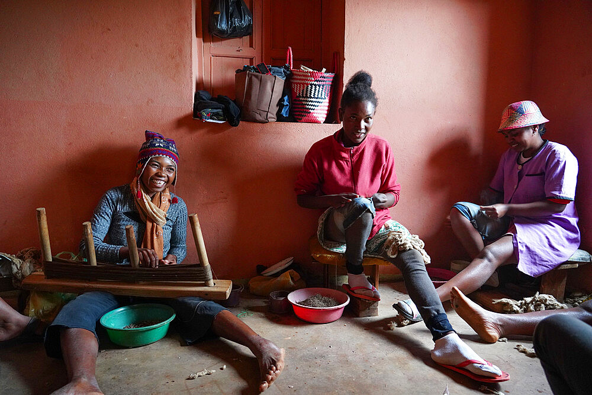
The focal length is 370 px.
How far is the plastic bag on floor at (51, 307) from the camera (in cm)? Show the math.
Endpoints: (29, 294), (75, 296)
Actual size ≈ 26.2 cm
Size in the image = √((75 - 29)² + (296 - 294)²) = 46 px
Distance = focal length · actual size / size in the image = 370 · 26.2 / 46 = 210.7 cm
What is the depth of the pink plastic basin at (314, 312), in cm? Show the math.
Endpoints: (287, 298), (349, 298)
Actual size ≈ 38.8 cm
Size in the image = 349 - 287 = 62 px
Distance = focal length · actual size / size in the image = 370 · 38.8 / 62 = 231.5 cm
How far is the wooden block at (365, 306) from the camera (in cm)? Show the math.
Endpoints: (349, 304), (378, 304)
Actual size ≈ 19.2 cm
Size in the image = 378 - 349 = 29 px
Distance = focal length · actual size / size in the image = 370 · 19.2 / 29 = 245.0 cm
